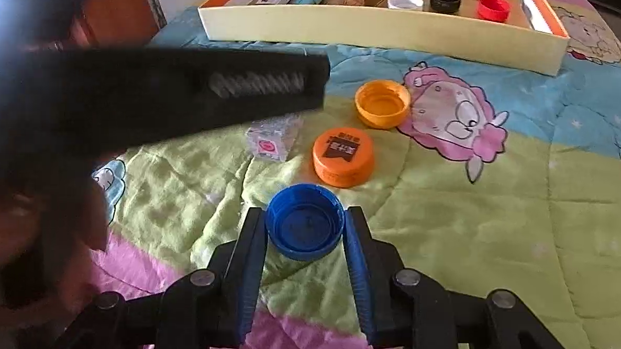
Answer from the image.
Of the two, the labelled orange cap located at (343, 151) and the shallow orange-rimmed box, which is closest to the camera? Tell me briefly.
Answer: The labelled orange cap is nearer.
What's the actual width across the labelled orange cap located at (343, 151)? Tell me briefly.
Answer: Close to 2.9 cm.
